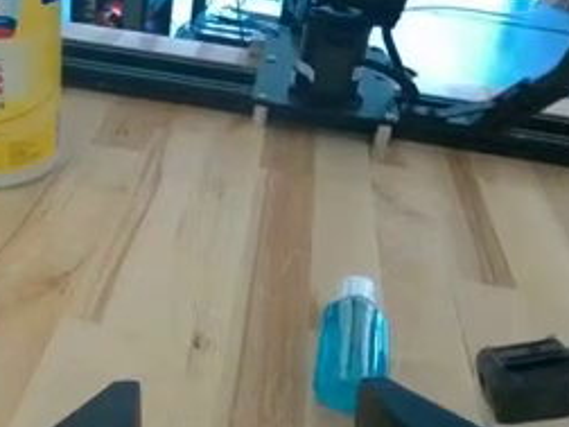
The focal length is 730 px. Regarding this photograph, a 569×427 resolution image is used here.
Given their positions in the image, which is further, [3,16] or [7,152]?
[7,152]

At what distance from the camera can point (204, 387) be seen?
35.0 cm

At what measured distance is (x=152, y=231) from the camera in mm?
466

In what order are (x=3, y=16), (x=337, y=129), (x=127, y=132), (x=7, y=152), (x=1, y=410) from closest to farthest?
(x=1, y=410), (x=3, y=16), (x=7, y=152), (x=127, y=132), (x=337, y=129)

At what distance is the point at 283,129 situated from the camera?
0.65 m

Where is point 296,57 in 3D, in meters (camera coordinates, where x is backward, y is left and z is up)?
(-0.681, -0.009, 0.139)

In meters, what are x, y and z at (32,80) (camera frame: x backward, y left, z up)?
(-0.458, 0.161, 0.085)

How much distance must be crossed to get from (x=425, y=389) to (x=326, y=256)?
0.402 feet

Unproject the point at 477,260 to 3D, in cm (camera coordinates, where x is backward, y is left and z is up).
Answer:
(-50.3, -12.6, -3.2)

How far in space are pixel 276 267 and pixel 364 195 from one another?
133 mm

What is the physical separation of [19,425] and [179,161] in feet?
0.95

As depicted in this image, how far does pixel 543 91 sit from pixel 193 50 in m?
0.33

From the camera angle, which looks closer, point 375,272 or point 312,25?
point 375,272

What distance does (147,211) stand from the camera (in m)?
0.49

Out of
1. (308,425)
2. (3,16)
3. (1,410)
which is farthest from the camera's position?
(3,16)

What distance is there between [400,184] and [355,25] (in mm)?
144

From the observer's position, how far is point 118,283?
1.347ft

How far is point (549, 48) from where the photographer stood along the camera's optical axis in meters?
3.62

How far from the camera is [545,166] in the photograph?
664mm

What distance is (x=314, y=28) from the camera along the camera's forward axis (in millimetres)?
630

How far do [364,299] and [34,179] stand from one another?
0.25m

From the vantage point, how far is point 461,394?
38.1cm

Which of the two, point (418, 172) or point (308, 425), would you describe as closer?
point (308, 425)
